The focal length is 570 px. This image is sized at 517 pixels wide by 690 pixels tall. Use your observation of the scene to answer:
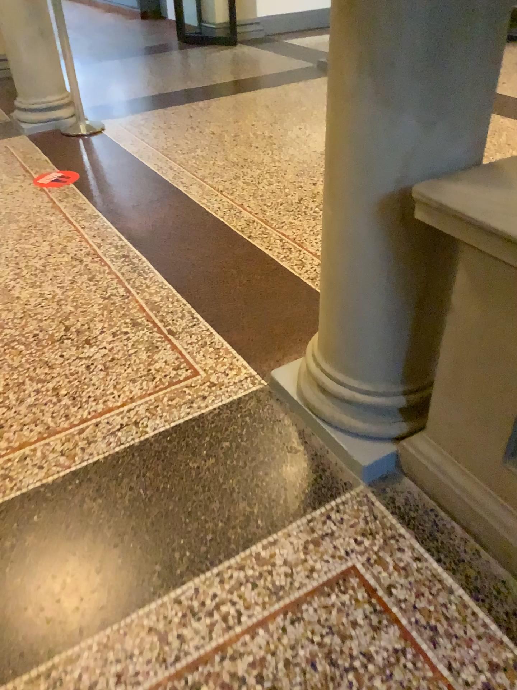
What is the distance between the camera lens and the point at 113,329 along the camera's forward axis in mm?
2400

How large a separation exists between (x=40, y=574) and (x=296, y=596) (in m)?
0.67

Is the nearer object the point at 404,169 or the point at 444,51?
the point at 444,51

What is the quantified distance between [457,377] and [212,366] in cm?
99

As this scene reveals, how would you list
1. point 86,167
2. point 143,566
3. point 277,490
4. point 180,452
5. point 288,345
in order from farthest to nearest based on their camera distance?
point 86,167
point 288,345
point 180,452
point 277,490
point 143,566

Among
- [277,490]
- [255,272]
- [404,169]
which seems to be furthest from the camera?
[255,272]

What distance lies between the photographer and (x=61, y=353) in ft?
7.47

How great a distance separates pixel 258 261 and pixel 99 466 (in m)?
1.38

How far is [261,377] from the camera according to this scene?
82.8 inches

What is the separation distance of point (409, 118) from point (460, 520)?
3.38ft

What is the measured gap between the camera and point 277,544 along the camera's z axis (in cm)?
156

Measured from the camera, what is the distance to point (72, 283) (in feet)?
8.96

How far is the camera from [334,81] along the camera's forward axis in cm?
131

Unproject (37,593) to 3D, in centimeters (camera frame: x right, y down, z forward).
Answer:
(-56, 66, 147)

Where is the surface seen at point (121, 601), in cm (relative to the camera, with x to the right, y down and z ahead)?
(-34, 66, 144)

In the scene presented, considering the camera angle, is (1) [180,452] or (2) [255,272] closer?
(1) [180,452]

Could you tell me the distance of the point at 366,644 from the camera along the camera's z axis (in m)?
1.34

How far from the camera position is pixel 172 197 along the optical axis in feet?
11.6

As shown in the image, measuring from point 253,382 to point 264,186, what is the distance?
6.21ft

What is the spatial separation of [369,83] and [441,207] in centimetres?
32

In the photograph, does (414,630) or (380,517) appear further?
(380,517)

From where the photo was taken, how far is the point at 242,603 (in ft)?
4.66

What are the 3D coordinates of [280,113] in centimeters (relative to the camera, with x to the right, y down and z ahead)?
(19, -189, 482)
